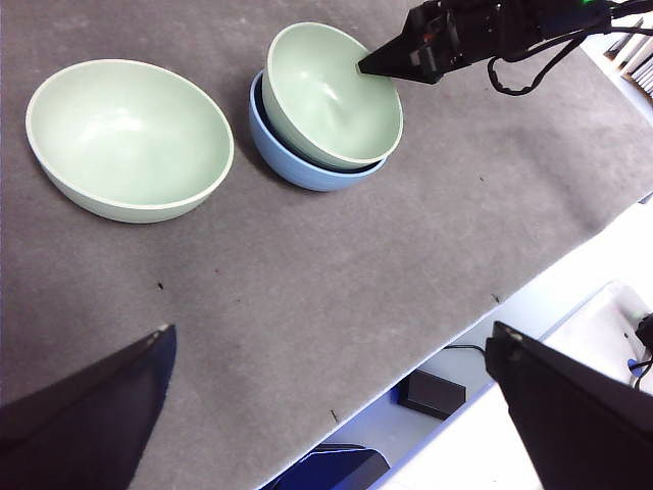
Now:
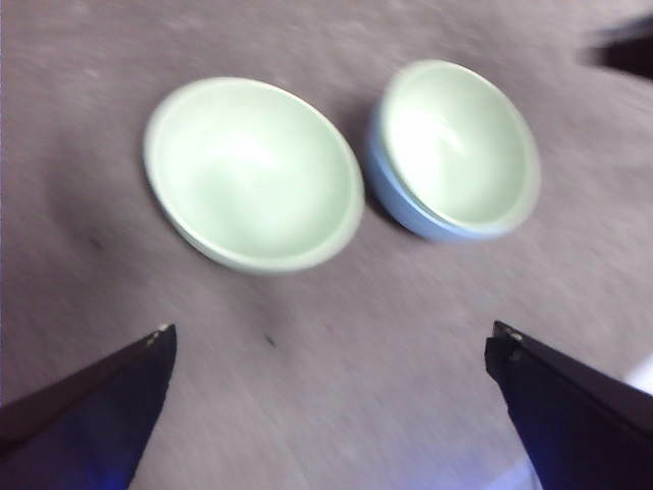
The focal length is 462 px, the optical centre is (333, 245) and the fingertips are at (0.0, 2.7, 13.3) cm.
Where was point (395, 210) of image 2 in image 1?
[281, 168]
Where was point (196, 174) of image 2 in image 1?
[80, 145]
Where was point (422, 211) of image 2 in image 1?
[308, 164]
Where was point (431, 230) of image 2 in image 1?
[316, 179]
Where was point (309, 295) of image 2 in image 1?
[198, 246]
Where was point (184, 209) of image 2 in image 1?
[70, 176]
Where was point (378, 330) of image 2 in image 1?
[267, 273]
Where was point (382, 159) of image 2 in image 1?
[264, 122]
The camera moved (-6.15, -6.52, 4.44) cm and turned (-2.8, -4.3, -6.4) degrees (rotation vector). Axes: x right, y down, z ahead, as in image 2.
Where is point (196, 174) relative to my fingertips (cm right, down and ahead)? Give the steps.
Match in image 1: (80, 145)
Lens distortion: small
With the camera's turn undone = (80, 145) rotated by (2.8, 4.3, 6.4) degrees = (134, 100)
Disparity in y = 100 - 174 = -74 px
Pixels from centre = 100 - 245 = -145 px
Depth = (focal length * move down - pixels from centre * move ahead) / disparity = (462 * (-6.52) - (-145) * 4.44) / (-74) = (-3012.24 - (-643.8)) / (-74) = -2368.44 / (-74) = 32.0 cm
Right of the camera = (x - centre x) * depth / focal length = (196 - 333) * 32.0 / 462 = -9.5 cm
Down from the camera = (y - centre y) * depth / focal length = (174 - 245) * 32.0 / 462 = -4.9 cm
Offset = (right, down, depth) - fingertips = (-9.5, -4.9, 32.0) - (0.0, 2.7, 13.3) = (-9.5, -7.6, 18.7) cm
If I closed now, would that point be between the fingertips? no
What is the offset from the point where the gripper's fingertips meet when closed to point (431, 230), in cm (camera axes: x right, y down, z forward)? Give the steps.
Match in image 1: (316, 179)
Lens distortion: small
With the camera's turn undone = (316, 179) rotated by (2.8, 4.3, 6.4) degrees = (359, 156)
Disparity in y = 156 - 230 = -74 px
Pixels from centre = 156 - 245 = -89 px
Depth = (focal length * move down - pixels from centre * move ahead) / disparity = (462 * (-6.52) - (-89) * 4.44) / (-74) = (-3012.24 - (-395.16)) / (-74) = -2617.08 / (-74) = 35.4 cm
Right of the camera = (x - centre x) * depth / focal length = (431 - 333) * 35.4 / 462 = 7.5 cm
Down from the camera = (y - centre y) * depth / focal length = (230 - 245) * 35.4 / 462 = -1.1 cm
Offset = (right, down, depth) - fingertips = (7.5, -1.1, 35.4) - (0.0, 2.7, 13.3) = (7.5, -3.8, 22.1) cm
If I closed now, would that point be between the fingertips? no
